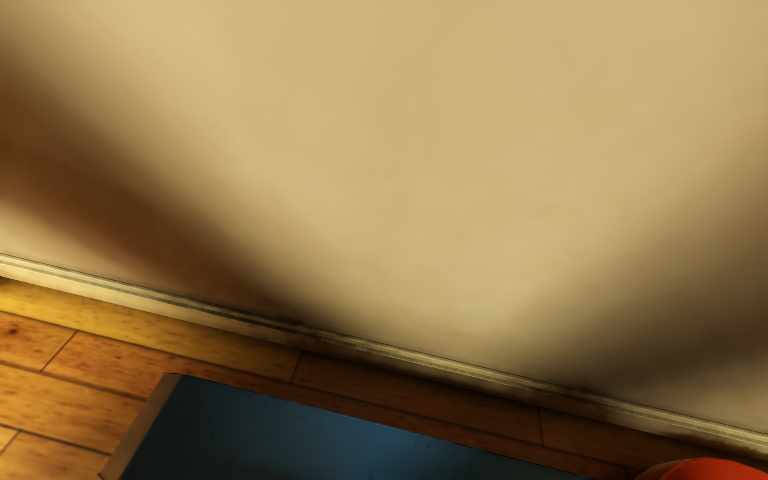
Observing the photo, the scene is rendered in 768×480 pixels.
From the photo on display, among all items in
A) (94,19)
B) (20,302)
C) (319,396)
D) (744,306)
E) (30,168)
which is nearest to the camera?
(94,19)

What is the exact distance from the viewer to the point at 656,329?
271 millimetres

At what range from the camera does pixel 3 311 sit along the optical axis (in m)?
0.538

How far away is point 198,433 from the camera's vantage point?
289mm

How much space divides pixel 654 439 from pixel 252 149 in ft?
2.563

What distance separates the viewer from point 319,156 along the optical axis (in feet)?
0.628

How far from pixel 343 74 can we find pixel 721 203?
0.226 metres

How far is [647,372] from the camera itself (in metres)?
0.348

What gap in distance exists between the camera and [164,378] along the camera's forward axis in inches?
13.56

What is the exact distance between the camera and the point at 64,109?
0.205m

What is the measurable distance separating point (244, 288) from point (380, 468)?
28.3 cm

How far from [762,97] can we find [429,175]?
14.9 cm

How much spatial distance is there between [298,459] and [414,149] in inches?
12.64

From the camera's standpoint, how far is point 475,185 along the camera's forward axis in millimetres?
184

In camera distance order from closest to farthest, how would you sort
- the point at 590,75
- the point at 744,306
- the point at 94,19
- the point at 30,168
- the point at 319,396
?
1. the point at 590,75
2. the point at 94,19
3. the point at 744,306
4. the point at 30,168
5. the point at 319,396

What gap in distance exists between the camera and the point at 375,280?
30.7cm

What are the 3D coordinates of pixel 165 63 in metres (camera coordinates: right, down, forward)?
(-0.128, -0.103, 0.162)

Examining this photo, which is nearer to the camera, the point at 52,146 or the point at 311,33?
the point at 311,33

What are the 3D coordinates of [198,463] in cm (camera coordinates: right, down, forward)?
(-18.4, 22.1, 27.5)

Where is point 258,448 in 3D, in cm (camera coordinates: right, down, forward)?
(-13.0, 21.5, 28.6)

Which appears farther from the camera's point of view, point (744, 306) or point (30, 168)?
point (30, 168)

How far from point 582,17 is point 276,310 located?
46.5cm

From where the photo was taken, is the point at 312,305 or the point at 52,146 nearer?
the point at 52,146
